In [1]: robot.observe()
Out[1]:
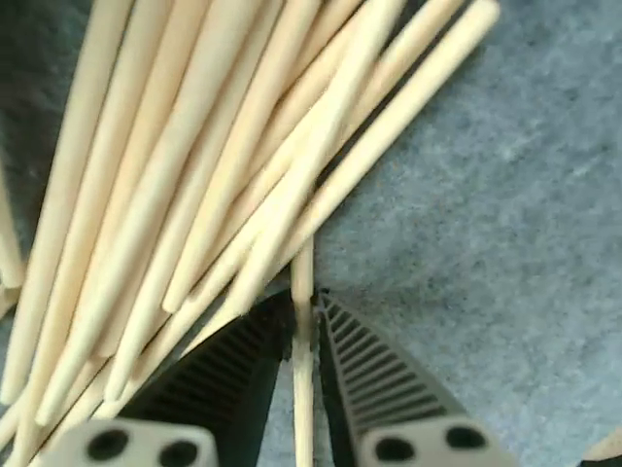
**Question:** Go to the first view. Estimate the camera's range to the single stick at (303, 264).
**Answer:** approx. 11.0 centimetres

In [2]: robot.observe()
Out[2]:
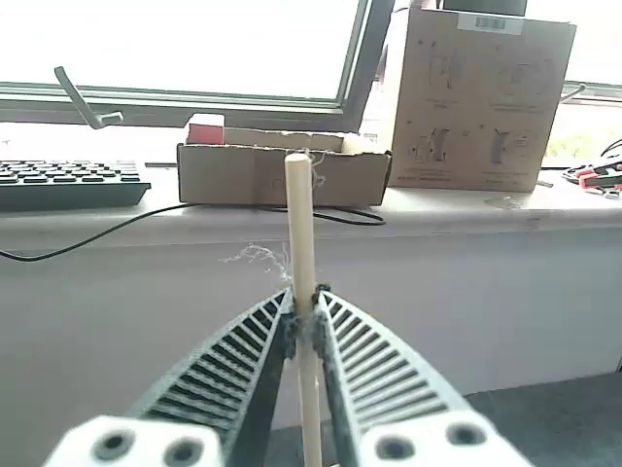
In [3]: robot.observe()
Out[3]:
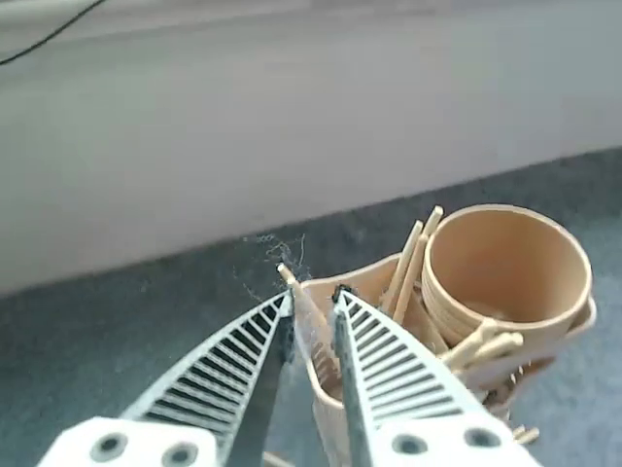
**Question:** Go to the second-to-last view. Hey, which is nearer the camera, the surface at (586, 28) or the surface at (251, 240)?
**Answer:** the surface at (251, 240)

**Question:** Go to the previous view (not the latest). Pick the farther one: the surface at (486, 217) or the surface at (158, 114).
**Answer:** the surface at (158, 114)

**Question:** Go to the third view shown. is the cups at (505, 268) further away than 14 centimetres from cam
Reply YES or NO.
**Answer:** YES

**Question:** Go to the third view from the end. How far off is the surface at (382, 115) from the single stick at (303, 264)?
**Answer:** approx. 4.1 centimetres

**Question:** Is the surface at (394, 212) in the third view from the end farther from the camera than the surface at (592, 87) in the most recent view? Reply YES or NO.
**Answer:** NO

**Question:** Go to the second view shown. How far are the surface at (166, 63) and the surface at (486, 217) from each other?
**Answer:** approx. 53.5 centimetres

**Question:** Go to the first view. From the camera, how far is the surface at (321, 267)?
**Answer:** approx. 11.3 centimetres

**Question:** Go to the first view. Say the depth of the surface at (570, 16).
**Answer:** approx. 8.8 centimetres

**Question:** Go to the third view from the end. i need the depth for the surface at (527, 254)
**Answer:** approx. 11.9 centimetres

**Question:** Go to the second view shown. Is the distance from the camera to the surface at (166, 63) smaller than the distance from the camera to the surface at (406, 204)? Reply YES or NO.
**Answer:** NO

